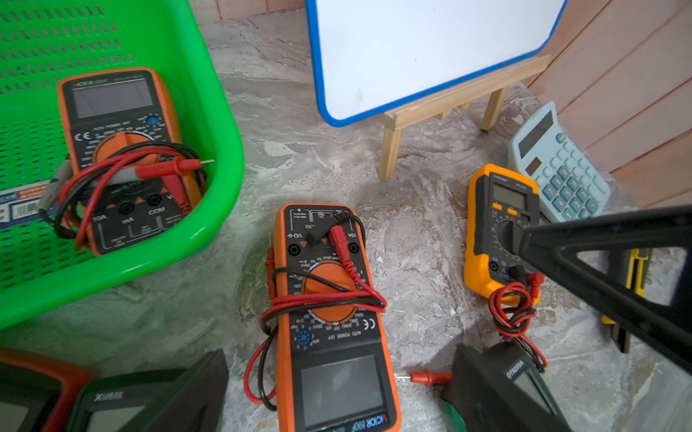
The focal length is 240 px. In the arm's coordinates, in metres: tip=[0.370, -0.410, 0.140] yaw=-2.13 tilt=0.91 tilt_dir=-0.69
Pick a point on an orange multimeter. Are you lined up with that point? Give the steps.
Orange multimeter: pixel (335, 375)
Where the gripper would land, going straight down: (322, 350)
Gap right in the image ≈ 0.009 m
Gap up in the image ≈ -0.014 m
Image right, in the arm's axes = (cos(yaw), sin(yaw)) = (cos(-2.13), sin(-2.13)) = (-0.531, -0.848)
Image up, in the arm's axes = (-sin(yaw), cos(yaw)) = (0.848, -0.531)
Move = gap right × image right + gap up × image up = 0.009 × (-0.531, -0.848) + (-0.014) × (0.848, -0.531) = (-0.017, 0.000) m
Goal = tip + move = (0.370, -0.410) + (-0.017, 0.000) = (0.353, -0.410) m
Length of the move = √((-0.017)² + 0.000²) = 0.017 m
Lined up (within 0.02 m)? 0.017 < 0.02, so yes
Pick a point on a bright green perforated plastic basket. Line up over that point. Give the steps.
Bright green perforated plastic basket: pixel (61, 38)
Where the gripper would land, going straight down: (322, 350)
Gap right in the image ≈ -0.238 m
Gap up in the image ≈ 0.233 m
Image right, in the arm's axes = (cos(yaw), sin(yaw)) = (cos(-2.13), sin(-2.13)) = (-0.531, -0.848)
Image up, in the arm's axes = (-sin(yaw), cos(yaw)) = (0.848, -0.531)
Move = gap right × image right + gap up × image up = -0.238 × (-0.531, -0.848) + 0.233 × (0.848, -0.531) = (0.324, 0.078) m
Goal = tip + move = (0.370, -0.410) + (0.324, 0.078) = (0.694, -0.332) m
Length of the move = √(0.324² + 0.078²) = 0.333 m
Lined up before the move (within 0.02 m)? 0.333 ≥ 0.02, so no
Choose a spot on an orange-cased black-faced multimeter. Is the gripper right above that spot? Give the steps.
Orange-cased black-faced multimeter: pixel (503, 194)
Where the gripper would land, going straight down: (322, 350)
Gap right in the image ≈ 0.198 m
Gap up in the image ≈ 0.140 m
Image right, in the arm's axes = (cos(yaw), sin(yaw)) = (cos(-2.13), sin(-2.13)) = (-0.531, -0.848)
Image up, in the arm's axes = (-sin(yaw), cos(yaw)) = (0.848, -0.531)
Move = gap right × image right + gap up × image up = 0.198 × (-0.531, -0.848) + 0.140 × (0.848, -0.531) = (0.014, -0.242) m
Goal = tip + move = (0.370, -0.410) + (0.014, -0.242) = (0.384, -0.652) m
Length of the move = √(0.014² + (-0.242)²) = 0.242 m
Lined up (within 0.02 m)? 0.242 ≥ 0.02, so no
